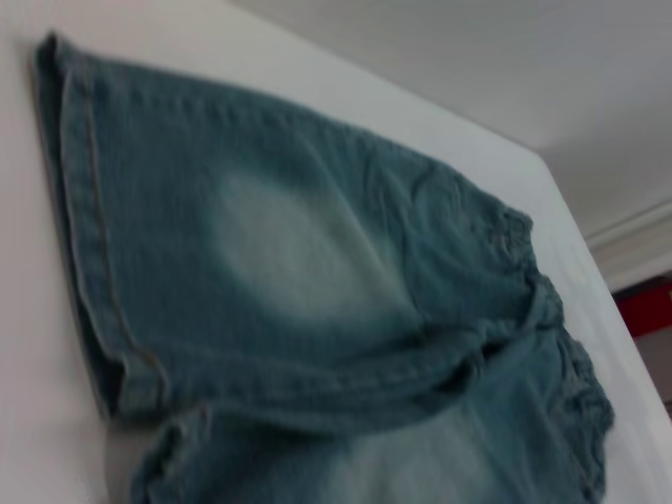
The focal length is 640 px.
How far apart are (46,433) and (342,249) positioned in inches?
8.33

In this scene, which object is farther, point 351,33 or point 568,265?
point 568,265

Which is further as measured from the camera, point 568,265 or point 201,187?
point 568,265

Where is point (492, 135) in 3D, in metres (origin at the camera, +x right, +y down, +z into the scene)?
(0.190, -0.138, 0.746)

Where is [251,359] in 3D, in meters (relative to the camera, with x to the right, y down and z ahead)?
(-0.034, 0.046, 0.281)

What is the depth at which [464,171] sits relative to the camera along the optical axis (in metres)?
0.63

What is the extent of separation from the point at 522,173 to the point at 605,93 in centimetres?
12.3

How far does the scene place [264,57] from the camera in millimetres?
442

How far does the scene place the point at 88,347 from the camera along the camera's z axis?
0.24 meters

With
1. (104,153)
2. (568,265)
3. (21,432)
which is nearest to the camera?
(21,432)

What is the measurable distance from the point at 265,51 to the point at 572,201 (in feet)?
2.41

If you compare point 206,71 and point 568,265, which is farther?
point 568,265

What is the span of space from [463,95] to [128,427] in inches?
20.53

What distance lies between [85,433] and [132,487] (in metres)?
0.03

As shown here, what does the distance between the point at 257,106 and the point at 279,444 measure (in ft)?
0.69

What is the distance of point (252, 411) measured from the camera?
244 millimetres

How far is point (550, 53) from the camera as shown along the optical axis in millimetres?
625

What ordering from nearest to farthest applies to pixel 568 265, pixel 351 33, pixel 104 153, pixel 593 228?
pixel 104 153
pixel 351 33
pixel 568 265
pixel 593 228

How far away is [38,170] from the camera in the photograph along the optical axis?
0.26 metres

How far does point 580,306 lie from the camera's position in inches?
27.52

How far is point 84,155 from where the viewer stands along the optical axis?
0.28m

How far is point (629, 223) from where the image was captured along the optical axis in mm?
1029

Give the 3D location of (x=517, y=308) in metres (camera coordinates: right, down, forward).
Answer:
(0.151, 0.043, 0.517)
